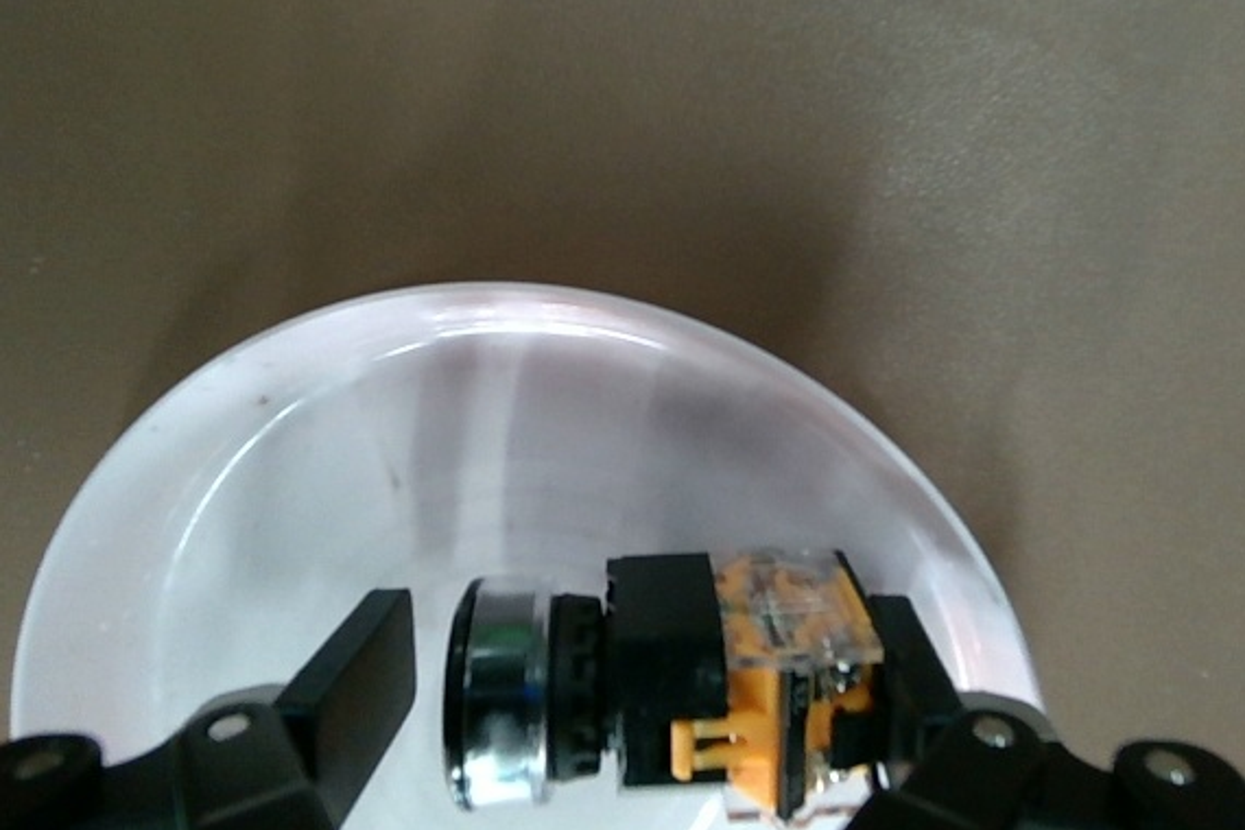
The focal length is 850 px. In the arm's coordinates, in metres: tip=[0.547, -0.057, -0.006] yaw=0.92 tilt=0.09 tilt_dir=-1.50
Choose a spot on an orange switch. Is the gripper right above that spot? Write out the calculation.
Orange switch: at (734, 669)
Going straight down, the gripper lands at: (648, 621)
Gap right in the image ~ 0.018 m
Gap up in the image ~ 0.013 m (measured in the arm's xy plane; from this camera angle, the point appears below the landing spot)
Image right, in the arm's axes = (cos(yaw), sin(yaw)) = (cos(0.92), sin(0.92)) = (0.606, 0.796)
Image up, in the arm's axes = (-sin(yaw), cos(yaw)) = (-0.796, 0.606)
Move = gap right * image right + gap up * image up = 0.018 * (0.606, 0.796) + 0.013 * (-0.796, 0.606) = (0.001, 0.022) m
New position = tip + move = (0.547, -0.057) + (0.001, 0.022) = (0.548, -0.035) m
Distance to move = sqrt(0.001**2 + 0.022**2) = 0.022 m
Lined up (within 0.02 m)? 0.022 >= 0.02, so no
